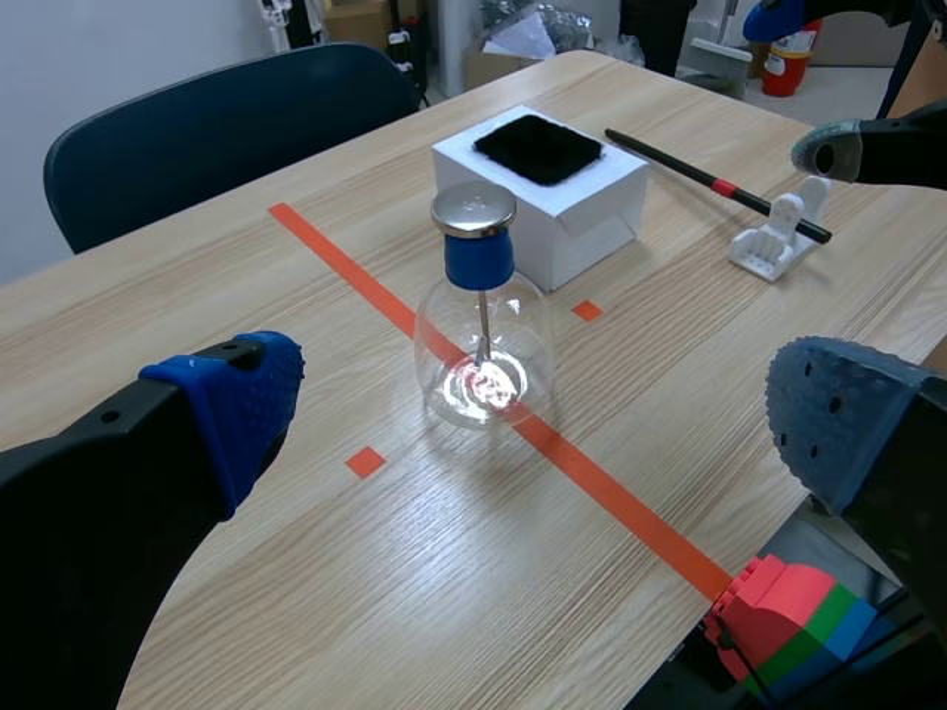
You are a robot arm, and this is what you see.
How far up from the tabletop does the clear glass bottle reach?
About 15.6 cm.
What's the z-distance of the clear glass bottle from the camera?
About 35.0 cm.
